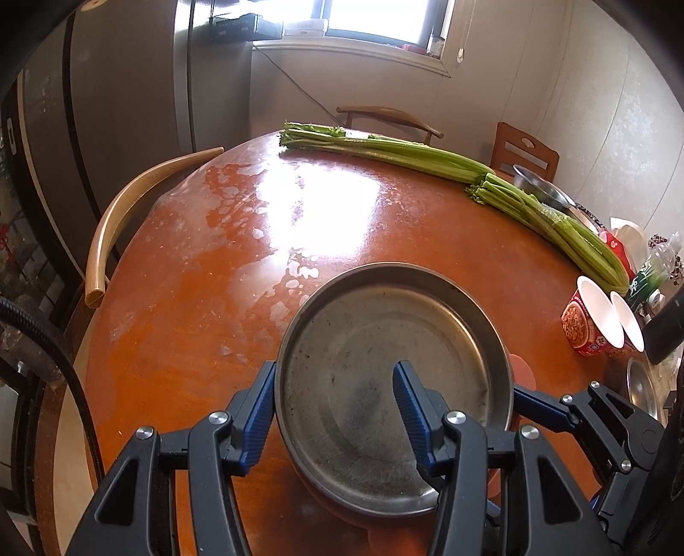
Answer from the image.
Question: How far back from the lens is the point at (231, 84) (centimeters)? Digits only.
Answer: 67.3

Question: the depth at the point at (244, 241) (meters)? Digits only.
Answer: 0.243

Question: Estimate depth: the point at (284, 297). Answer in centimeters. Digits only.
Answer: 20.9

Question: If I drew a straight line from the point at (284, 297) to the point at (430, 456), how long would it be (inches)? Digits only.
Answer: 6.6

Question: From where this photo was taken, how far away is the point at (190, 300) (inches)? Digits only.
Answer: 7.6

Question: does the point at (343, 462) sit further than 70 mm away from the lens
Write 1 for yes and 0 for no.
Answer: 1

